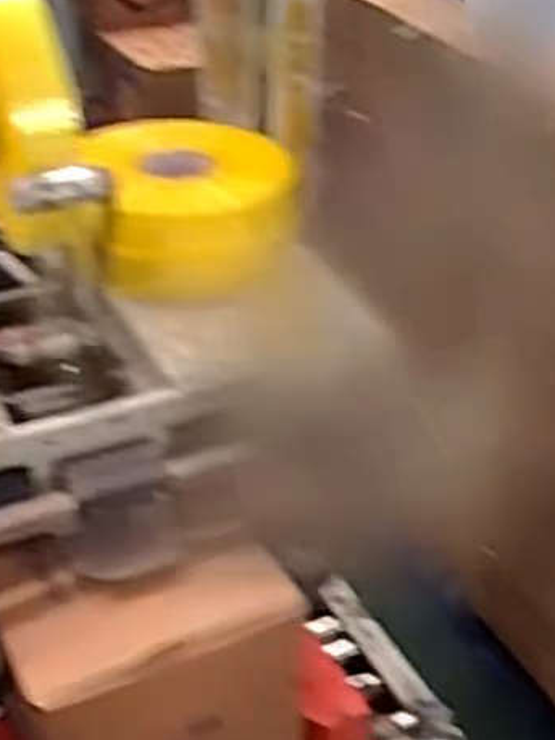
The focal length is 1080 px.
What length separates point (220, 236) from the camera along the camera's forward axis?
1.20 meters

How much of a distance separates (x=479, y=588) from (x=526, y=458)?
349 mm

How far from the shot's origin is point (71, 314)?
1202 mm

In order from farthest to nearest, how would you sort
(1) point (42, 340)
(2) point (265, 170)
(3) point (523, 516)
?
(3) point (523, 516) > (2) point (265, 170) > (1) point (42, 340)

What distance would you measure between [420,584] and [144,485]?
1035 mm

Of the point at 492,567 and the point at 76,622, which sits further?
the point at 492,567

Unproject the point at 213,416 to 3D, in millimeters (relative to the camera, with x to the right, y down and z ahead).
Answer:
(-63, 47, 1088)

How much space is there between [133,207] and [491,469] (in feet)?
2.62

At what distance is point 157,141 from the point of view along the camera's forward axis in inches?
52.50

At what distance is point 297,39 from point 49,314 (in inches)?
18.06

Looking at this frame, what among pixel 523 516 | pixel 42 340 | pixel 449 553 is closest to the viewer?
pixel 42 340

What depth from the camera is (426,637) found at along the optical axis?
6.557 ft

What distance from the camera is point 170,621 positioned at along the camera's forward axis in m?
0.97

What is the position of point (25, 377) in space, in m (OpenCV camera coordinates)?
(-0.265, 0.009, 1.171)

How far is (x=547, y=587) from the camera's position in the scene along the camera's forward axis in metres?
1.69

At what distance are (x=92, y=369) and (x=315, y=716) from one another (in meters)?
0.46

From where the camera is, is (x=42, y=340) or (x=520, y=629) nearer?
(x=42, y=340)

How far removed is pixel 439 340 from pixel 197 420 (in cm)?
75.0

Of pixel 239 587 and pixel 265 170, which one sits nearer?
pixel 239 587

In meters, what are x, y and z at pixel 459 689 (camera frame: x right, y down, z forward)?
(0.339, 0.598, 1.974)

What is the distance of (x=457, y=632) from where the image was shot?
1967 millimetres

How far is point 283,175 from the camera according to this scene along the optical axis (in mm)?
1291

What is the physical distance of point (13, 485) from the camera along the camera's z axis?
1.04 m
